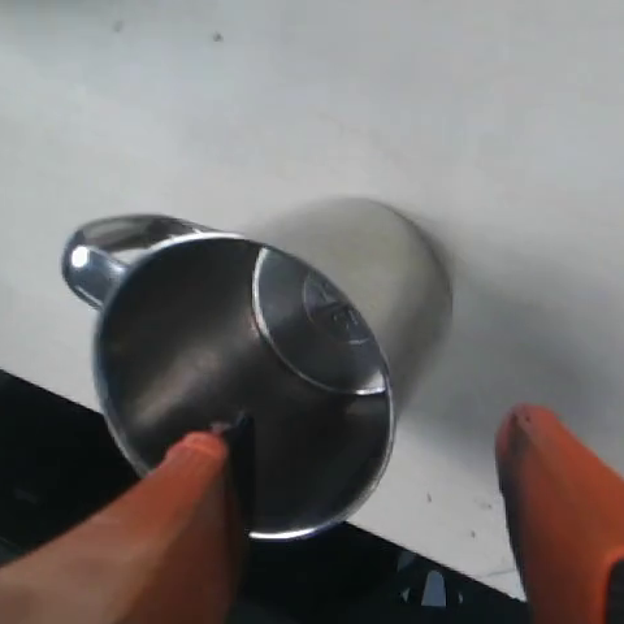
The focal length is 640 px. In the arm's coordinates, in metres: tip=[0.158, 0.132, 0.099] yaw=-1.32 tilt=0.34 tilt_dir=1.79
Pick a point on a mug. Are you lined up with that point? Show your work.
Mug: pixel (302, 332)
Where the gripper would land: (489, 279)
Gap right in the picture ≈ -0.068 m
Gap up in the picture ≈ -0.029 m
Picture right, in the arm's axes = (cos(yaw), sin(yaw)) = (cos(-1.32), sin(-1.32)) = (0.248, -0.969)
Picture up, in the arm's axes = (-sin(yaw), cos(yaw)) = (0.969, 0.248)
Move = gap right × picture right + gap up × picture up = -0.068 × (0.248, -0.969) + (-0.029) × (0.969, 0.248) = (-0.045, 0.059) m
Target = tip + move = (0.158, 0.132) + (-0.045, 0.059) = (0.113, 0.191) m
Distance to move = √((-0.045)² + 0.059²) = 0.074 m
Lined up (within 0.02 m)? 0.074 ≥ 0.02, so no
